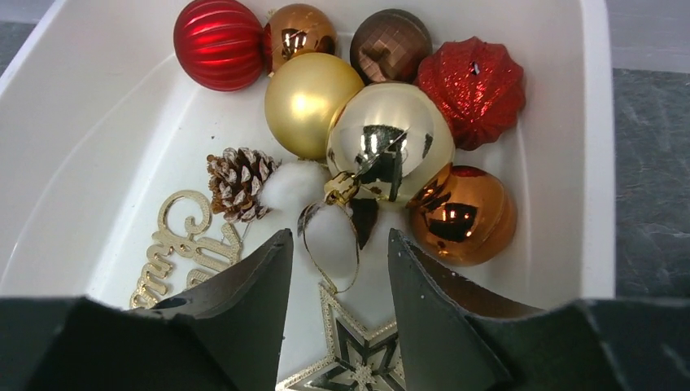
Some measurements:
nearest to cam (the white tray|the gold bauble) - The white tray
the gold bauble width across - 5cm
